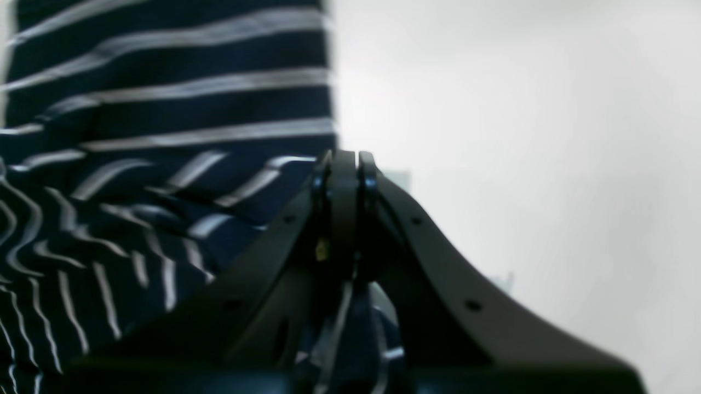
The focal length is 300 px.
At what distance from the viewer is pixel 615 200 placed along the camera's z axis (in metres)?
0.19

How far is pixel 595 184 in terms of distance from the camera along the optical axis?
0.19 metres

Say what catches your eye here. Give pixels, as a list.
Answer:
- t-shirt (136, 136)
